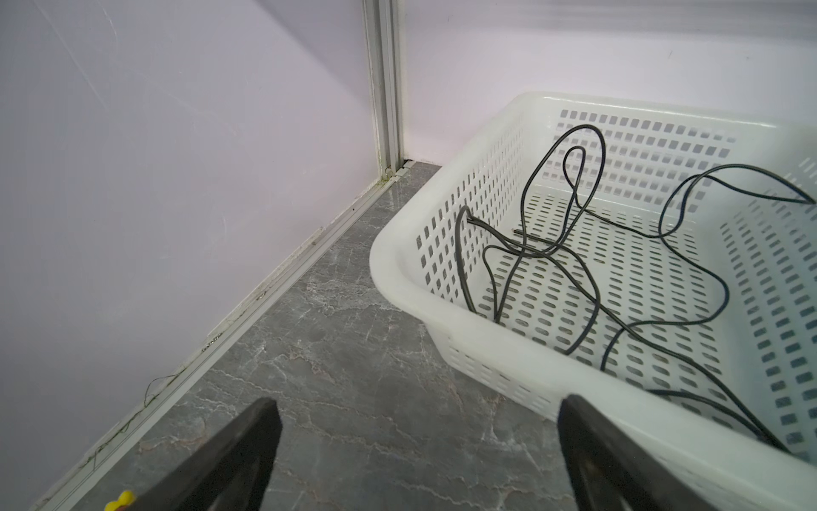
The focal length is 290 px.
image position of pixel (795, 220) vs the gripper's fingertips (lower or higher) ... Higher.
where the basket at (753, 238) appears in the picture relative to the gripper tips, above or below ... Above.
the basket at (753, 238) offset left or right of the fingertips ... Right: 294 millimetres.
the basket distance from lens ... 246 millimetres.
